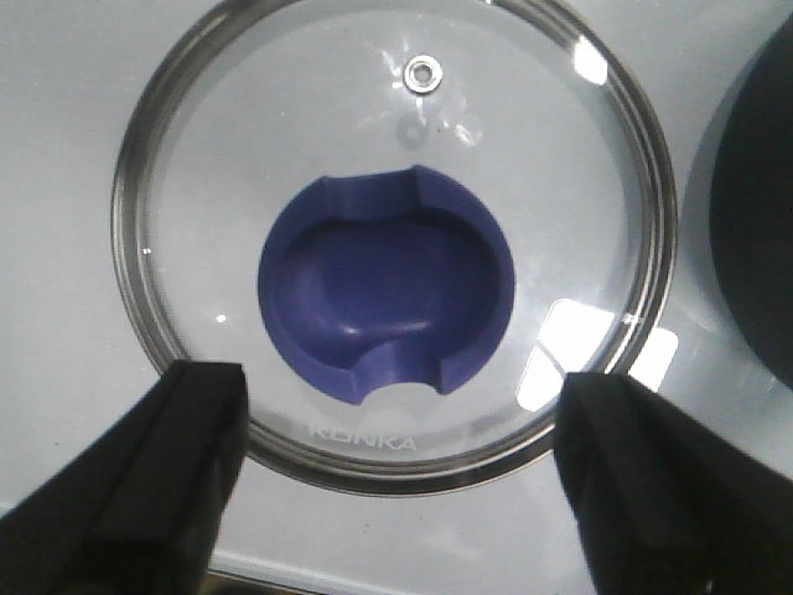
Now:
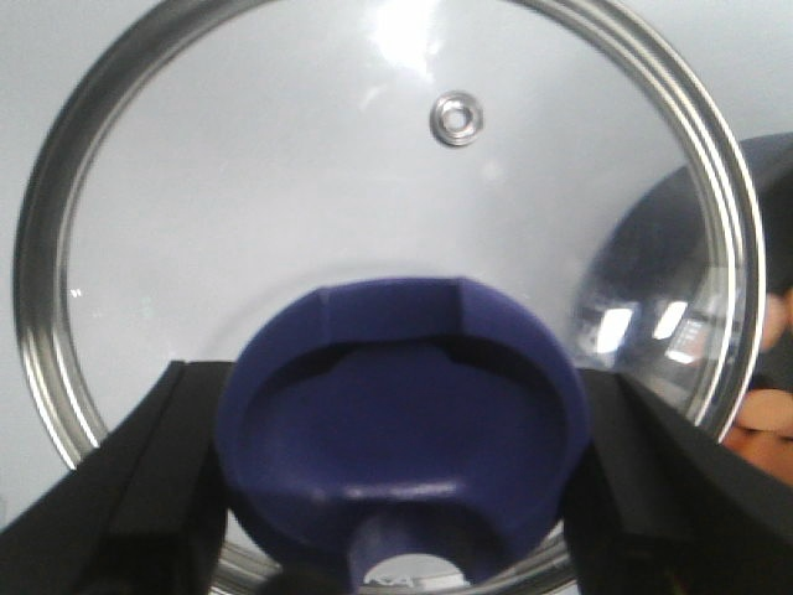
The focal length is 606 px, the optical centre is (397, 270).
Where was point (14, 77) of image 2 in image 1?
out of view
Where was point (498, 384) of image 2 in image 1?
on the gripper
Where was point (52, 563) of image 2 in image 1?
on the gripper
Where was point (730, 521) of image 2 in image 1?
on the gripper
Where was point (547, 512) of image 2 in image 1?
on the gripper
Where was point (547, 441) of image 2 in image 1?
moved
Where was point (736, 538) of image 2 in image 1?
on the gripper
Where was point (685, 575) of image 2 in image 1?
on the gripper
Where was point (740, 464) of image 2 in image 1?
on the gripper
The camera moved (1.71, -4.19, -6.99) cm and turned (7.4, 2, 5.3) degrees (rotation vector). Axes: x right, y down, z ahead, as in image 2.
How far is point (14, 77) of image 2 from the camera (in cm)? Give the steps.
Match in image 1: out of view, so can't triangulate
Depth by eye ≈ 26.2 cm
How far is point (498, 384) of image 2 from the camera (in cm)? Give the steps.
Match in image 1: it moves with the camera, so can't triangulate
Depth by eye ≈ 8.6 cm
